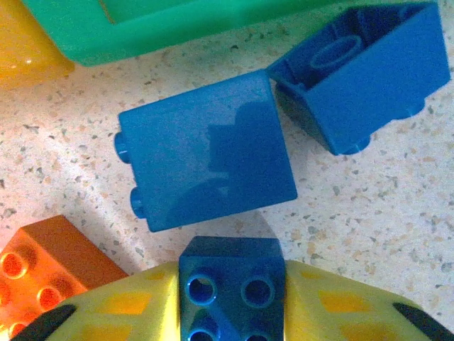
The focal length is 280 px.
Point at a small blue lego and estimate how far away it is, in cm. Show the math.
Position in the image: (230, 273)
Edge pixels: (179, 288), (284, 288)
Size in pixels = 284 - 179 = 105 px
Real size ≈ 3.1 cm
Distance = focal length * real size / size in pixels = 280 * 3.1 / 105 = 8.3 cm
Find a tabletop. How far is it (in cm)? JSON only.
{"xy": [369, 214], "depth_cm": 9.4}
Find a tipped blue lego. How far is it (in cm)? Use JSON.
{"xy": [362, 79], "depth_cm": 5.9}
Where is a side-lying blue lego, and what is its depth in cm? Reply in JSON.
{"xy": [206, 149], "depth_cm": 6.6}
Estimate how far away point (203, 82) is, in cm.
9.7
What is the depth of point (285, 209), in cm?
9.7
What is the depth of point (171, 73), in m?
0.098
